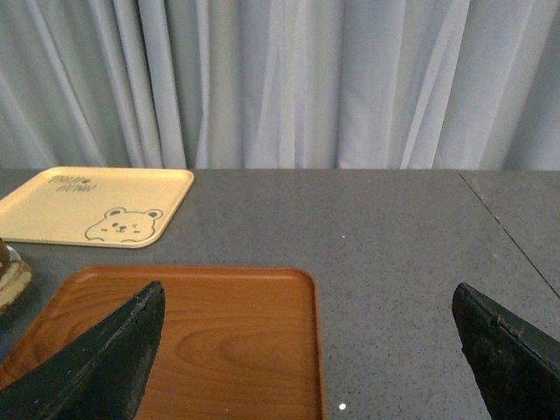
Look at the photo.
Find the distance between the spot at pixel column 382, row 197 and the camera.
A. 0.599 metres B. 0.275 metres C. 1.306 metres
A
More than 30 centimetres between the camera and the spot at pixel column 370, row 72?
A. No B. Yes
B
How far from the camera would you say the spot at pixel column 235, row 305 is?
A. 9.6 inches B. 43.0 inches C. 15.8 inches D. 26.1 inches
C
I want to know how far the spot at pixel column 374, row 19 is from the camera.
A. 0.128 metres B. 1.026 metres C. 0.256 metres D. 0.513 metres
D
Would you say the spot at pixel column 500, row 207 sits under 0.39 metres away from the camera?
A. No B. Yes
A
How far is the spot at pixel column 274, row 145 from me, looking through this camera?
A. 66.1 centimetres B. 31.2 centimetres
A
